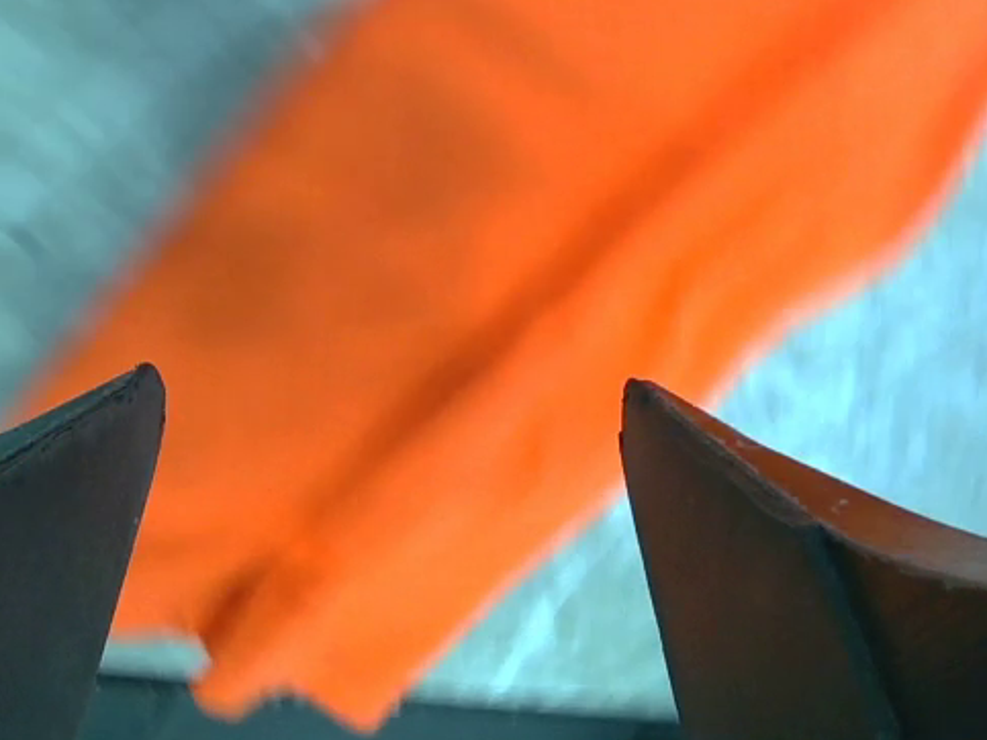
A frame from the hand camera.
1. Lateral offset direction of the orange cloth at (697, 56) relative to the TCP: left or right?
right
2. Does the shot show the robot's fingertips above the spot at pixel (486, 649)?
yes
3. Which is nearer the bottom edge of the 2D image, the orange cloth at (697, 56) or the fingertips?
the fingertips
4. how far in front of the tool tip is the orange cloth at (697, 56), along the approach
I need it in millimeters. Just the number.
111
